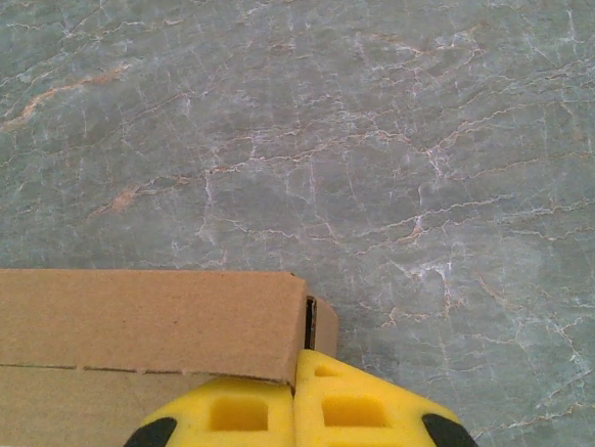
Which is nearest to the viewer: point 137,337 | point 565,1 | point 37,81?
point 137,337

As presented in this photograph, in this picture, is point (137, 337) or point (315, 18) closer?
point (137, 337)

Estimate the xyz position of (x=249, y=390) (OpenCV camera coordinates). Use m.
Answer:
(-0.009, 0.030, 0.073)

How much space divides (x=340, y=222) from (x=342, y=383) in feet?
0.587

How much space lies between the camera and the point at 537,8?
26.5cm

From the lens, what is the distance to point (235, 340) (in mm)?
79

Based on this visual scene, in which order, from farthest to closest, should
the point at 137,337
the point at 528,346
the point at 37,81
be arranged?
the point at 37,81 → the point at 528,346 → the point at 137,337

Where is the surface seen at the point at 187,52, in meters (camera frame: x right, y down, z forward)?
(-0.081, -0.126, 0.292)

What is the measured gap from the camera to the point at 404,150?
25.5cm

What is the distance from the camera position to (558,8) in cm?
26.3

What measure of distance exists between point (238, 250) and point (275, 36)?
15.6 cm

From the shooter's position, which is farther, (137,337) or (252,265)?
(252,265)

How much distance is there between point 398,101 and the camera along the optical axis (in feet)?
0.862

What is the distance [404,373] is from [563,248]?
0.385 feet

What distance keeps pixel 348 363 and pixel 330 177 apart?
0.114m

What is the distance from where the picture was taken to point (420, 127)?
0.843ft

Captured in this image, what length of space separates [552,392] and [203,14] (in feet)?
1.097

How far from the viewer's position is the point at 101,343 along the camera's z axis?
3.34 inches

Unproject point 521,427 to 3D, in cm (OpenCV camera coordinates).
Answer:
(12.0, 10.9, 21.3)

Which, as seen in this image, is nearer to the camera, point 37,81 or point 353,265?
point 353,265

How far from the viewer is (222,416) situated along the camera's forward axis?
0.072 metres

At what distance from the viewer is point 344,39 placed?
0.278 metres

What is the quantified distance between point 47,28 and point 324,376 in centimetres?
36.5
